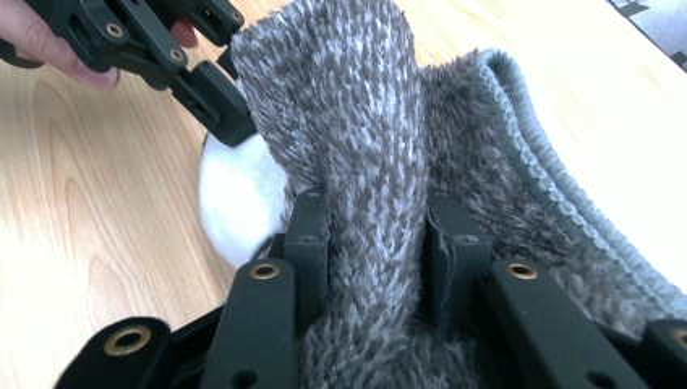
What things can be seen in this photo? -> Fuzzy grey cloth, white rounded object, black grippers, part of a hand, wooden surface
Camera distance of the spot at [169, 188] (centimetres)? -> 23.0 cm.
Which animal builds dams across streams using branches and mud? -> The beaver
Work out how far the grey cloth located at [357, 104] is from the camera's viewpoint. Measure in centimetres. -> 8.8 cm.
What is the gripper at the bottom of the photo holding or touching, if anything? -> It is gripping a fuzzy grey cloth between its jaws.
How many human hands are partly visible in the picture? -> One human hand is partly visible.
